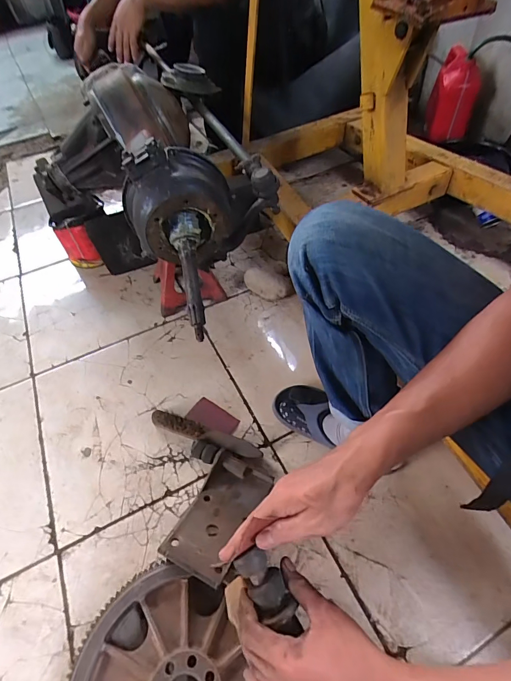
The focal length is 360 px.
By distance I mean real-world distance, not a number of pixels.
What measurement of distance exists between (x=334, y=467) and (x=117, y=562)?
1.549 ft

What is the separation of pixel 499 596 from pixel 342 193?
1111mm

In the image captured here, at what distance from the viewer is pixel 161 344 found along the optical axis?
2.889ft

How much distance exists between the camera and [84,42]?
40.62 inches

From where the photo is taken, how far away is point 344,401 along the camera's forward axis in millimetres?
537

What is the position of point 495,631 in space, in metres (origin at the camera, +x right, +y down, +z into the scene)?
(0.342, 0.415, 0.518)

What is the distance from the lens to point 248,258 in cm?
105.2

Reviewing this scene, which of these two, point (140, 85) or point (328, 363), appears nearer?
point (328, 363)

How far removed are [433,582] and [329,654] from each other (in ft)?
1.21

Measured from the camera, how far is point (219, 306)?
949 millimetres

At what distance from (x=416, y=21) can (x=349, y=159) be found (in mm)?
671

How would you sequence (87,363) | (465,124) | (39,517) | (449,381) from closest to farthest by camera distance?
(449,381), (39,517), (87,363), (465,124)

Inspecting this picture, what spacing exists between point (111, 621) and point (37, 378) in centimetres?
53.4

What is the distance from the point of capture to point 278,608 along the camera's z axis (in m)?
0.33

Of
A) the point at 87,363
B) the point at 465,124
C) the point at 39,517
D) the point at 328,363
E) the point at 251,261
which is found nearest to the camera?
the point at 328,363

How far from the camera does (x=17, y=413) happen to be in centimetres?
77.7

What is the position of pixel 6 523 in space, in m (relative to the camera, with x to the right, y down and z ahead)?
(-0.441, 0.323, 0.644)

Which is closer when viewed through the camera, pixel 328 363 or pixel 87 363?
pixel 328 363

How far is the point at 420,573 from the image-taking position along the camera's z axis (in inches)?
22.35

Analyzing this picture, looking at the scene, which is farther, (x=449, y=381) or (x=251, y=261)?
(x=251, y=261)

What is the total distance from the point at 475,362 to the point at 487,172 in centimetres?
83.1

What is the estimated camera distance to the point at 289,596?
337 millimetres

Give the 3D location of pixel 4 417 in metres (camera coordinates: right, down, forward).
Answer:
(-0.534, 0.163, 0.774)
